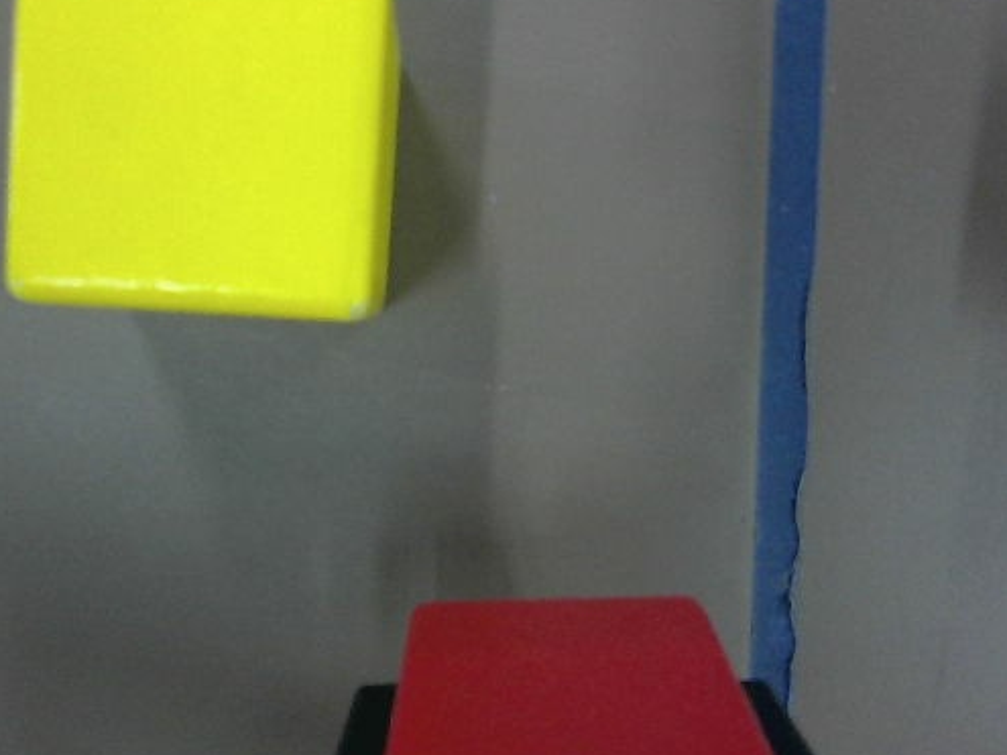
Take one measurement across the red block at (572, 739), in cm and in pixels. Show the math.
True size ≈ 4.6 cm
Edges: (389, 739), (763, 739)
Size in pixels = 763 - 389 = 374 px
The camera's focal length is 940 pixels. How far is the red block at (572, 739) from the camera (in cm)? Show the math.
Depth = focal length * true size / size in pixels = 940 * 4.6 / 374 = 11.6 cm
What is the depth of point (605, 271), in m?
0.181
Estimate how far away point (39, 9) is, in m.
0.124
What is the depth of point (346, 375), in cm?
18.0
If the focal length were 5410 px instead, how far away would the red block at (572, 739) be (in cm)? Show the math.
Depth = focal length * true size / size in pixels = 5410 * 4.6 / 374 = 66.5 cm
